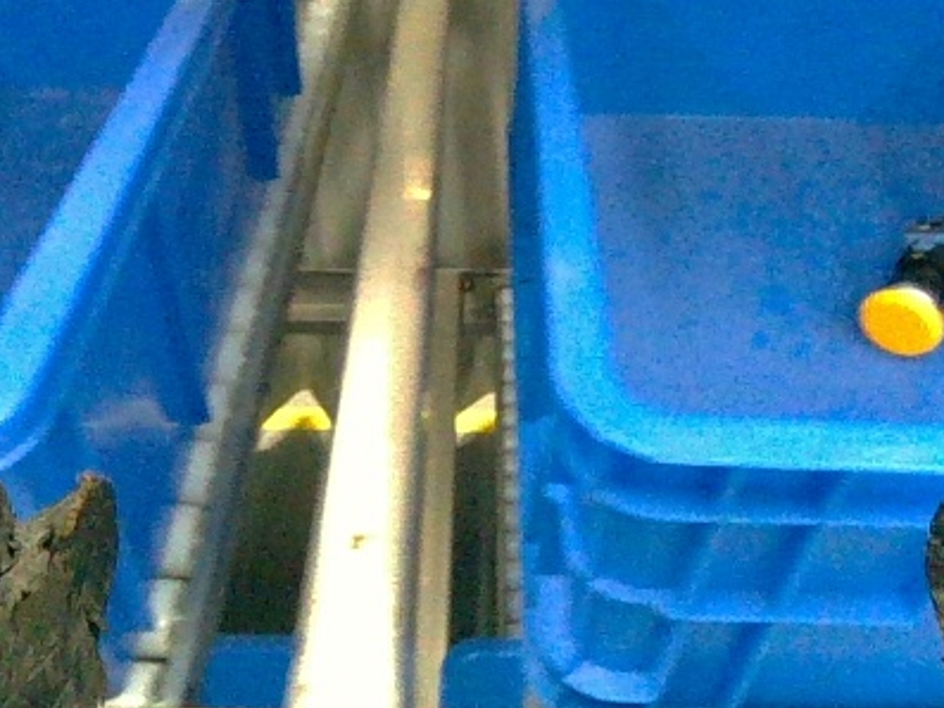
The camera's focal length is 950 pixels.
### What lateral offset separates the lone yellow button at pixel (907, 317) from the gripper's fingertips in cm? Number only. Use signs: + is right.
+22.2

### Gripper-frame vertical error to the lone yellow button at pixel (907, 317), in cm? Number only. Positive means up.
-17.1

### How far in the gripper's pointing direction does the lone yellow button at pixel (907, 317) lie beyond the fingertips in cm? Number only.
33.1

